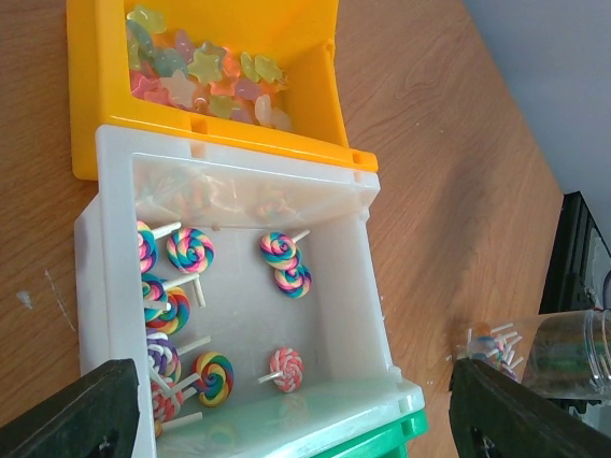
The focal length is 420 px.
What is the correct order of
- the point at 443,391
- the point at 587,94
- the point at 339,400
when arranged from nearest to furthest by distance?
the point at 339,400
the point at 443,391
the point at 587,94

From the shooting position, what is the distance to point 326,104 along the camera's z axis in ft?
0.917

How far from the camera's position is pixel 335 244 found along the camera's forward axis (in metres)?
0.267

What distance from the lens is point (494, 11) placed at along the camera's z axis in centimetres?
67.4

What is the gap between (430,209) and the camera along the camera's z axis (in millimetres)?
410

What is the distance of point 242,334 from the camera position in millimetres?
231

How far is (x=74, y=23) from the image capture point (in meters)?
0.194

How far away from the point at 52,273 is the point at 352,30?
34.2 centimetres

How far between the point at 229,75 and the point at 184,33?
3.6 cm

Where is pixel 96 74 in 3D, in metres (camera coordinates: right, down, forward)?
(-0.070, -0.052, 0.139)

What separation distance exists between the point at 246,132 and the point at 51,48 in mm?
121

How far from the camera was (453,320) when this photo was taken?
384mm

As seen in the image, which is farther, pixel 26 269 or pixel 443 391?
pixel 443 391

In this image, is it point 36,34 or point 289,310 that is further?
point 289,310

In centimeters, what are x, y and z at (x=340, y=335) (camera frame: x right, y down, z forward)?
(2.2, 6.6, 26.1)

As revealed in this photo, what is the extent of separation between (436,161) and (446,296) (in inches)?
5.64

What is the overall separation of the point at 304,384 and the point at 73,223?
6.12 inches

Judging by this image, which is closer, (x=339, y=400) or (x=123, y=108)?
(x=123, y=108)

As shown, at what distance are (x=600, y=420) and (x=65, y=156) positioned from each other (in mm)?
672

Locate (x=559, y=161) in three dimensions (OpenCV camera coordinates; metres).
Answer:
(0.447, -0.118, 0.749)

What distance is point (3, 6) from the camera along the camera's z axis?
0.197 metres

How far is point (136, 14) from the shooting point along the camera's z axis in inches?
8.92

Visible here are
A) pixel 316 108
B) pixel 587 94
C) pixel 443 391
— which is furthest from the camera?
pixel 587 94
